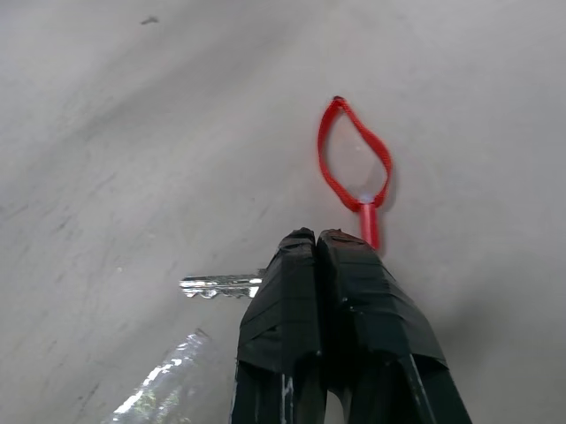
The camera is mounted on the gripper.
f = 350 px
How far do you reckon the point at [491, 261] is from the red keychain @ [354, 168]? Measure in metres. Just the number.
0.057
Find the distance between the point at [491, 261] and the camera. Measure in metres. Just the number.
0.116
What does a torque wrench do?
It tightens a fastener to a specific torque.
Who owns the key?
I can't tell from the photo who owns the key.
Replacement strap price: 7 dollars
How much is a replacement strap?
A replacement strap costs 7 dollars.
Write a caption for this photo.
A black-taped gripper reaches over a few small items on a pale gray surface.
camera-to-red keychain @ [354, 168] minus camera-to-point at [155, 398]? Measure in metres. Just the number.
0.032
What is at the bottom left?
Clear, shiny plastic
